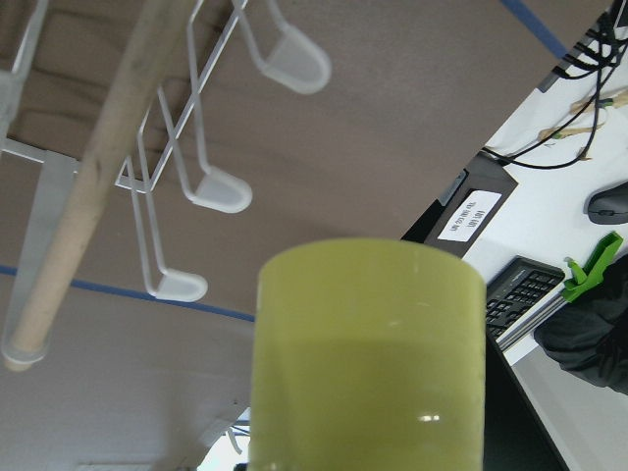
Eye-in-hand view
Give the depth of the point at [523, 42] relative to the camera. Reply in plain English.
The point at [523, 42] lies at roughly 34.7 cm from the camera.
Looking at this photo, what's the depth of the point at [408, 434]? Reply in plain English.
The scene depth at the point at [408, 434] is 10.1 cm.
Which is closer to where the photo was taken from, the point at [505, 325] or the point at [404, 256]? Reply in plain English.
Of the point at [505, 325] and the point at [404, 256], nearest the camera position is the point at [404, 256].
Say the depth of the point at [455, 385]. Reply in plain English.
By my estimate, the point at [455, 385] is 10.9 cm from the camera.
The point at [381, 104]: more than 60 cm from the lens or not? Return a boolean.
False
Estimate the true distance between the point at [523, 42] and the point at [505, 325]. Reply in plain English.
The 3D distance between the point at [523, 42] and the point at [505, 325] comes to 61.2 cm.
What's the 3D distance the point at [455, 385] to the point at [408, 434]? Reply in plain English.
From the point at [455, 385] to the point at [408, 434] it is 1.8 cm.
